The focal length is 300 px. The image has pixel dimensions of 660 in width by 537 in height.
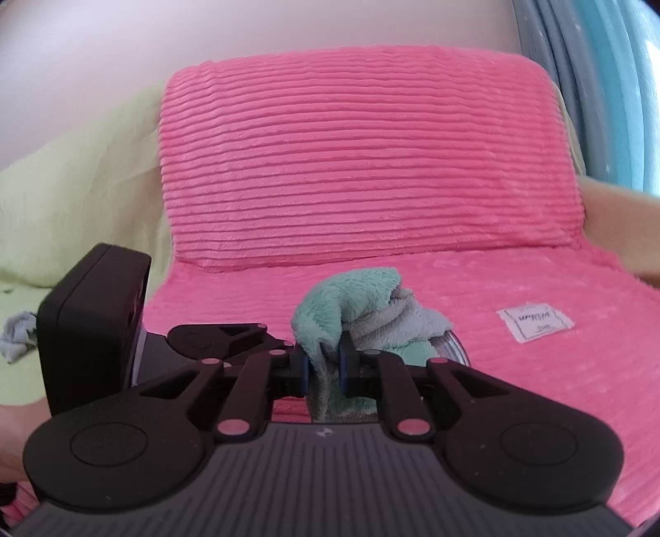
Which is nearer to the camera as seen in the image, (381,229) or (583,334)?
(583,334)

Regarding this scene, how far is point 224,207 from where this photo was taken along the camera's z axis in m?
0.545

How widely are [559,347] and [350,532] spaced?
1.064ft

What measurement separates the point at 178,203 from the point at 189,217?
3.8 cm

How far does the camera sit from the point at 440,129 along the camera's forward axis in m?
0.493

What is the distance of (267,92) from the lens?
497mm

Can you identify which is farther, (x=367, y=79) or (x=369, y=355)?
(x=367, y=79)

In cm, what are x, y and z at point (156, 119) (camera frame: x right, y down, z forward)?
(-35.6, -31.4, 53.7)

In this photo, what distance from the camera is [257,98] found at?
50.0cm

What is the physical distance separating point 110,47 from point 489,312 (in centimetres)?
118.0

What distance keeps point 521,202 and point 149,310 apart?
27.55 inches

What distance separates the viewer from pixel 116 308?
9.4 centimetres

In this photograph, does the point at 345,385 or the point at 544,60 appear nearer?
the point at 345,385

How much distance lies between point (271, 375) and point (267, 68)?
1.941 feet

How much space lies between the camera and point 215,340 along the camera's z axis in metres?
0.208

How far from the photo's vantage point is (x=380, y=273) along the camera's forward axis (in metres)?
0.154

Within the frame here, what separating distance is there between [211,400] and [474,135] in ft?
1.927

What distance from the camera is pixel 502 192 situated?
0.500m

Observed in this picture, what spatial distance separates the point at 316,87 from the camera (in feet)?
1.615

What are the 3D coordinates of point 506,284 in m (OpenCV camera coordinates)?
(0.267, 0.025, 0.398)

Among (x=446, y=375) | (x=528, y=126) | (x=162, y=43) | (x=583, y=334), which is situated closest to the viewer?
(x=446, y=375)

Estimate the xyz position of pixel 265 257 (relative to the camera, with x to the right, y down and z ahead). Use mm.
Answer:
(-109, -17, 566)

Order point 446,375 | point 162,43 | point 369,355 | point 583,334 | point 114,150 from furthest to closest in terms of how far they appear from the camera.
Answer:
point 162,43 → point 114,150 → point 583,334 → point 369,355 → point 446,375
